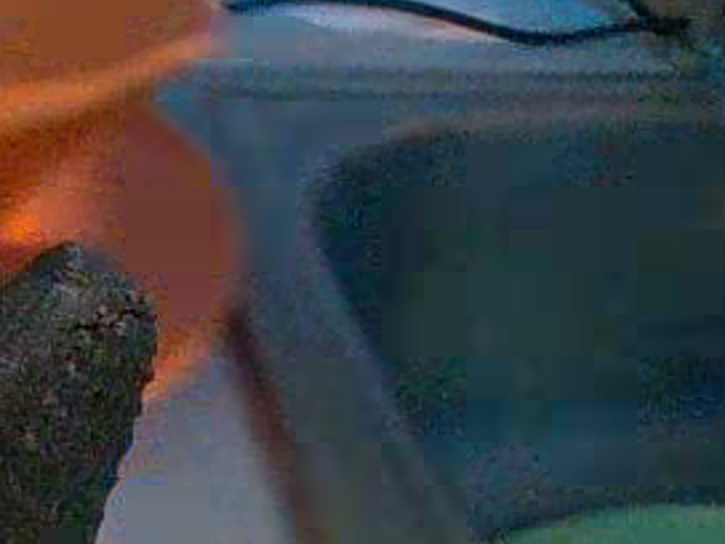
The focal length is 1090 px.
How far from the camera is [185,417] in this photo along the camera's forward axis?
220mm

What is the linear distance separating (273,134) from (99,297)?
0.27 m

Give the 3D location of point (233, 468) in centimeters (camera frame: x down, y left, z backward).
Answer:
(3.7, 2.4, -20.7)

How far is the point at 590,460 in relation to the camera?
1.514 feet

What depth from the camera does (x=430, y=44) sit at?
0.45 m

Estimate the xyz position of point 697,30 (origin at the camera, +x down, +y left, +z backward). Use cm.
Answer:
(-10.5, -14.7, -46.2)

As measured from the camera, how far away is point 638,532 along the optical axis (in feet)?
1.44

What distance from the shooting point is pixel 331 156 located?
0.35m

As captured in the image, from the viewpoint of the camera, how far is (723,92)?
0.45m

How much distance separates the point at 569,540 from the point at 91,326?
371 millimetres

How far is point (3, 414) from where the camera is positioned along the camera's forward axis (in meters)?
0.07

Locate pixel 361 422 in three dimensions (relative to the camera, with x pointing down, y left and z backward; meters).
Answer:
(0.032, 0.000, -0.226)

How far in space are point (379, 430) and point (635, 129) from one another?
0.24 meters

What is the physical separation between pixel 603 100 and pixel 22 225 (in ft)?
0.82

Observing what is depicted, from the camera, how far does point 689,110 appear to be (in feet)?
1.42

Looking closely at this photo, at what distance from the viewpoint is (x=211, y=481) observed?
0.666 feet
